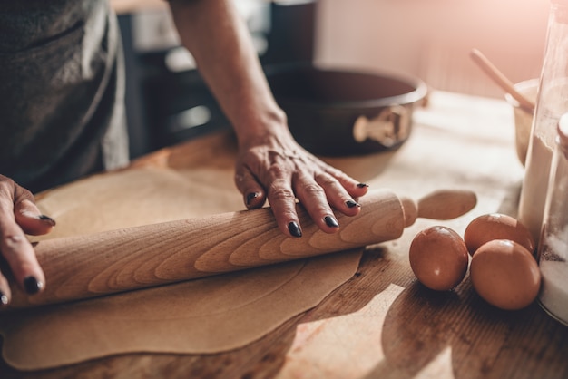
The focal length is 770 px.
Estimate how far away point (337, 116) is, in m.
0.717
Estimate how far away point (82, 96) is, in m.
0.730
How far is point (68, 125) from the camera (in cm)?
72.6
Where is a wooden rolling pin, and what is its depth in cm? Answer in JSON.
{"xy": [214, 245], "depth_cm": 53.6}
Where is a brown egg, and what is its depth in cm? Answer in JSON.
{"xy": [504, 274], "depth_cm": 50.5}
